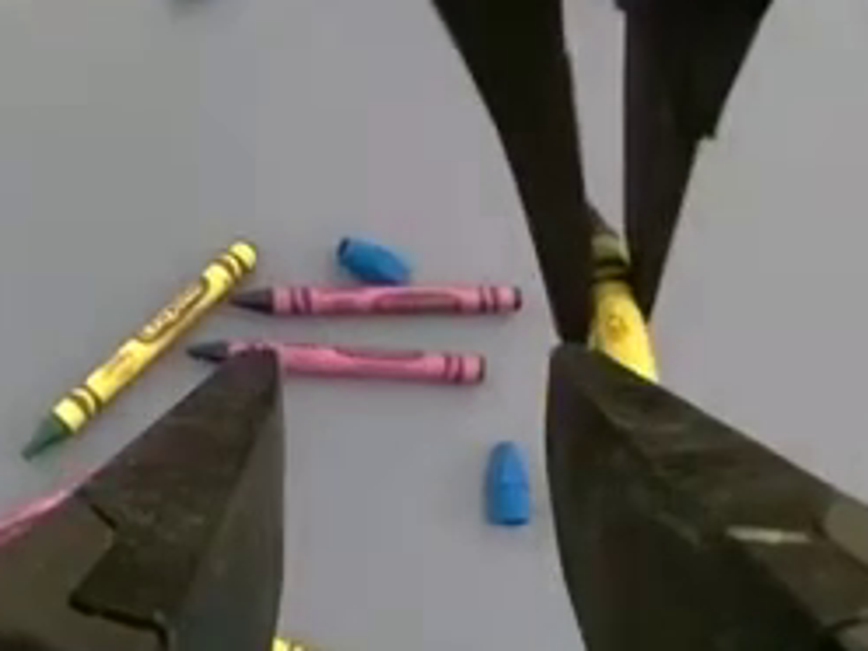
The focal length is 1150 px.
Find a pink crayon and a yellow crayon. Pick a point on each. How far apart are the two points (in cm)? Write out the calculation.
Pink crayon: at (306, 358), depth ≈ 34.6 cm
Yellow crayon: at (236, 260), depth ≈ 35.4 cm
Offset across the image ≈ 3.6 cm
Depth offset = 35.4 − 34.6 = 0.8 cm
Total distance = √(offset across the image² + depth offset²) = √(3.6² + 0.8²) = 3.7 cm
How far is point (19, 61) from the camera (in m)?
0.377
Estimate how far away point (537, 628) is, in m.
0.327
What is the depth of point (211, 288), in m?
0.349
